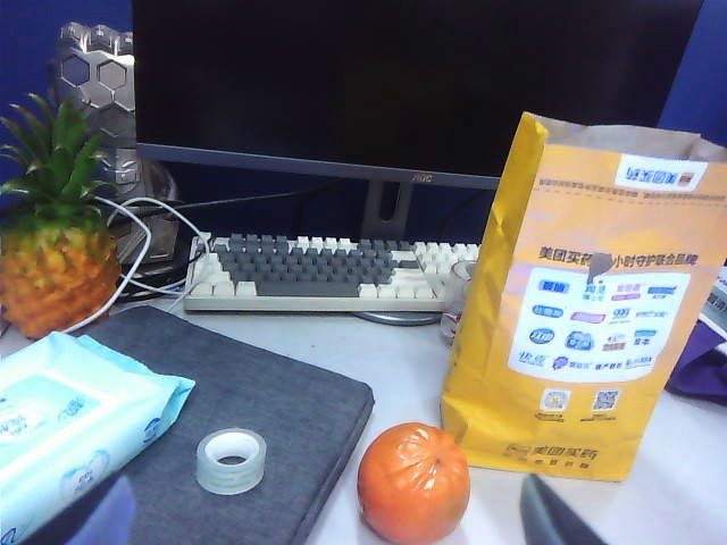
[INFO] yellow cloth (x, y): Can't see any yellow cloth.
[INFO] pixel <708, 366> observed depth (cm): 56.7
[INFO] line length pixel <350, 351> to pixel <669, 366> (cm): 30.4
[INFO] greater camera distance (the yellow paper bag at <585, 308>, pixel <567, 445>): pixel <567, 445>
